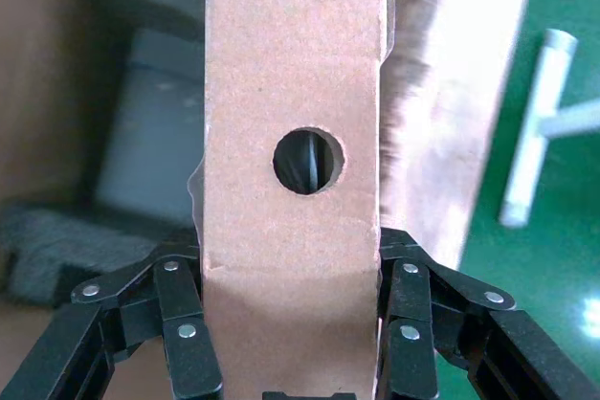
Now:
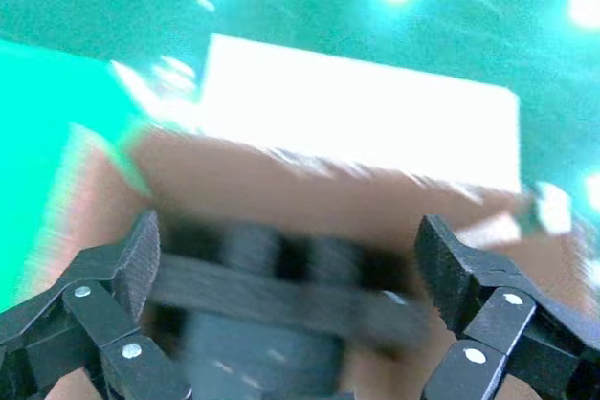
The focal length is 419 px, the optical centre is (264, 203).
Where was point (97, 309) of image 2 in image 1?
on the gripper
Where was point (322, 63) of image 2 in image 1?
out of view
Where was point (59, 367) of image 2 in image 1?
on the gripper
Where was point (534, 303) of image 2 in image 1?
on the gripper
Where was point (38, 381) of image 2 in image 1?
on the gripper
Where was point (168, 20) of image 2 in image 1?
out of view
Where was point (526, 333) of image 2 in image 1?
on the gripper
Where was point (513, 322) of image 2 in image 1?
on the gripper
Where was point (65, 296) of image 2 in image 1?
on the gripper
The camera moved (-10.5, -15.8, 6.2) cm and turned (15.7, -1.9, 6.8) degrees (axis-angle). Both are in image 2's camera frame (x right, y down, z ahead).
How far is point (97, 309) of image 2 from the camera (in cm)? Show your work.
Same point in image 1: it moves with the camera, so can't triangulate
Depth ≈ 9.4 cm
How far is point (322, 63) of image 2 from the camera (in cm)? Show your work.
Same point in image 1: out of view, so can't triangulate
Depth ≈ 44.2 cm
